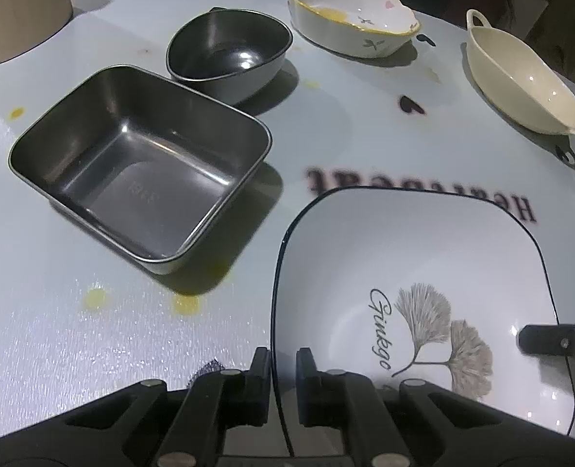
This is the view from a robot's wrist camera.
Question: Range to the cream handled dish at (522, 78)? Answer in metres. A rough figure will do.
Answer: 0.39 m

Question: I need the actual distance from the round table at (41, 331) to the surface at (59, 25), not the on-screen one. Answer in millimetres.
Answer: 340 mm

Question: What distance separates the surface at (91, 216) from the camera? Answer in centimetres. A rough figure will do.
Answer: 20 cm

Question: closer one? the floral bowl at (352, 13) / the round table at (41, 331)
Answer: the round table

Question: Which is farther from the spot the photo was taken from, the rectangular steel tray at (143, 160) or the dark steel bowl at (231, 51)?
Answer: the dark steel bowl

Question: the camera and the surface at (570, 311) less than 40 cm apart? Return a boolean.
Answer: true

